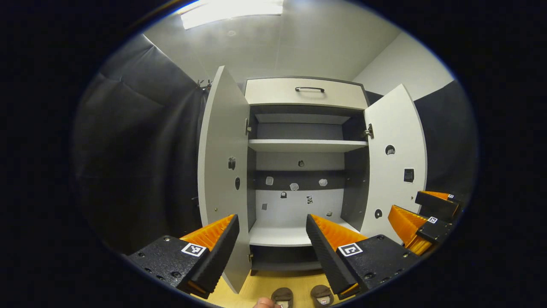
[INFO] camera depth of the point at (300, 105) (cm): 46.1
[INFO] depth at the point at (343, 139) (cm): 67.0
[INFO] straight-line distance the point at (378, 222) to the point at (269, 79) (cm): 72.0
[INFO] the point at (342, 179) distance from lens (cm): 66.0
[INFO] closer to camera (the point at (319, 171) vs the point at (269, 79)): point at (269, 79)
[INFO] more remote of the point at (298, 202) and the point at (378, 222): point at (298, 202)
